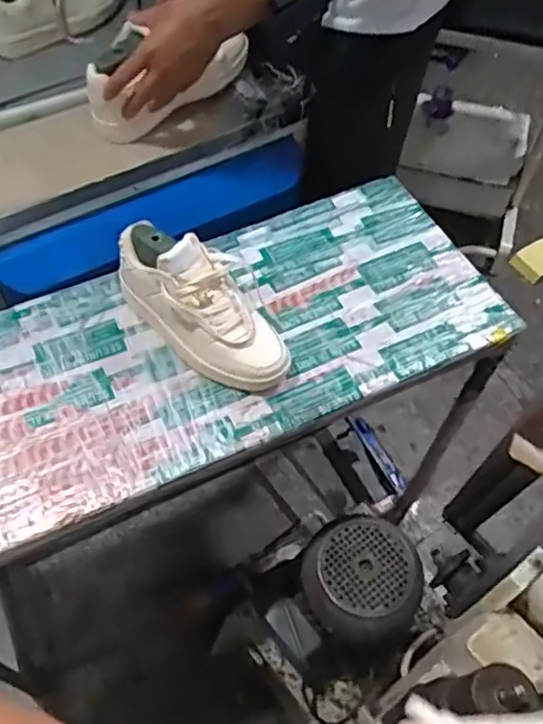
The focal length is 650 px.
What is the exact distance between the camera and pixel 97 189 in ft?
3.00

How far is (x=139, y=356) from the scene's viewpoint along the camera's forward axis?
2.683 ft

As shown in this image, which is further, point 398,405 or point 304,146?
point 398,405

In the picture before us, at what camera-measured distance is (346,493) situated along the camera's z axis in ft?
5.03

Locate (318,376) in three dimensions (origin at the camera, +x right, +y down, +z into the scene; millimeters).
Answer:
(58, 18, 816)

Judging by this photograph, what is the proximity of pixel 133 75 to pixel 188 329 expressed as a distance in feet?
1.13

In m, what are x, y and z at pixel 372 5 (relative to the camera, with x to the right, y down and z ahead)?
(0.136, -0.483, 0.899)

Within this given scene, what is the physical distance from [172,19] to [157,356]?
40.5 centimetres

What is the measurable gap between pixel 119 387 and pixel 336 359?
0.901 feet

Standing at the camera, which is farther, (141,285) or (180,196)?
(180,196)

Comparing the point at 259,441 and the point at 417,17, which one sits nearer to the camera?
the point at 259,441

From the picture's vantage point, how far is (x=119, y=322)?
84.5 cm

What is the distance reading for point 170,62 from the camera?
0.82 metres

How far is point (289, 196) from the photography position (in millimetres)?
1047

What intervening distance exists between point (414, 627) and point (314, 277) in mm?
587

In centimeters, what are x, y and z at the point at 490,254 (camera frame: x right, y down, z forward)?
(60.9, -29.8, 185.6)

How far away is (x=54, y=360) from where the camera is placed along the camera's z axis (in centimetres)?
80.6

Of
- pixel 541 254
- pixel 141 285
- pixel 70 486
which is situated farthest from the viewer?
pixel 541 254

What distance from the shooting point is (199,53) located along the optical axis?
2.707 feet

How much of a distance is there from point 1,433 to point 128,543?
745mm

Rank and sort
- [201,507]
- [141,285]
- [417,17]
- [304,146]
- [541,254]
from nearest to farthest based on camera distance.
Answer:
[141,285], [417,17], [304,146], [201,507], [541,254]

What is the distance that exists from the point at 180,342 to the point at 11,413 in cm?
21.8

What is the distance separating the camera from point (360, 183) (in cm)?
102.6
